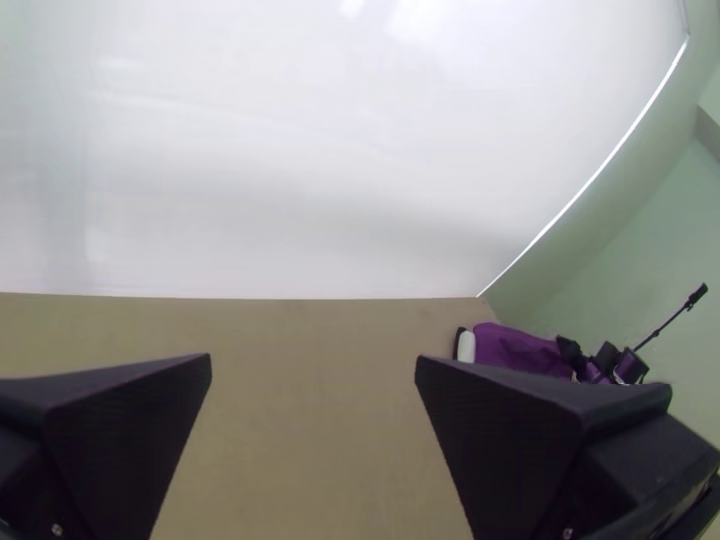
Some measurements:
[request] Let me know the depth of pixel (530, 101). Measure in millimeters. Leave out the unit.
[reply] 590
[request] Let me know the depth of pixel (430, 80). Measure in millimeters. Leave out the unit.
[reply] 477
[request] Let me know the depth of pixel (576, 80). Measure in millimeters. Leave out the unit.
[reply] 581
